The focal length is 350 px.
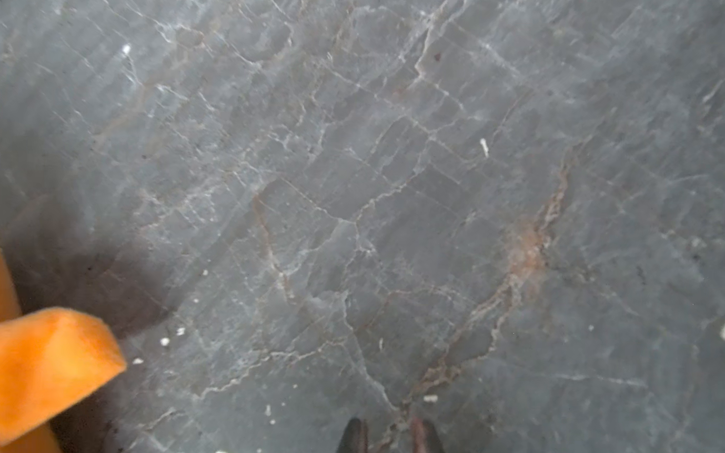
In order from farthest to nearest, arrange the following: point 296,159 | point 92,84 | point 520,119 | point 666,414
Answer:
1. point 92,84
2. point 296,159
3. point 520,119
4. point 666,414

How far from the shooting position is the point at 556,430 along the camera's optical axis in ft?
0.313

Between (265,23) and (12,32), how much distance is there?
0.518 ft

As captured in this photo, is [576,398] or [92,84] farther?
[92,84]

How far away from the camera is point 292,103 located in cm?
14.7

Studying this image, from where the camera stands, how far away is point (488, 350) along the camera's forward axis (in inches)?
4.15

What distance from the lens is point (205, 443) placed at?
0.421ft

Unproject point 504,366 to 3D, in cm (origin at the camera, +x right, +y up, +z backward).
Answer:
(4.3, -4.0, -10.3)

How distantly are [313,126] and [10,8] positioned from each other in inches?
8.11

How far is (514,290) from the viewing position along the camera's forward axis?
0.350 feet

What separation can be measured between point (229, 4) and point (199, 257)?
10.7 centimetres

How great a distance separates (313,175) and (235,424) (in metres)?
0.087

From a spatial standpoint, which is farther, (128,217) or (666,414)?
(128,217)

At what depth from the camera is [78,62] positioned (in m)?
0.191

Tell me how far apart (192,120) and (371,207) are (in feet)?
0.297

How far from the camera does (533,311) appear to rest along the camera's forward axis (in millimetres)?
103

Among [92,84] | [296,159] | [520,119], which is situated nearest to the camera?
[520,119]

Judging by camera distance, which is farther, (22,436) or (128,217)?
(128,217)

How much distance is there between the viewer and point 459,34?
0.130 m

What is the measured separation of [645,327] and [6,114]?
0.964 ft

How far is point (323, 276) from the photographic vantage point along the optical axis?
0.418 ft

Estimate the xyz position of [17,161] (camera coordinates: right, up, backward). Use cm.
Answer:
(-16.6, 2.9, -19.0)

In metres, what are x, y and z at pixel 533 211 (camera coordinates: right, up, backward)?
(0.055, 0.004, -0.109)
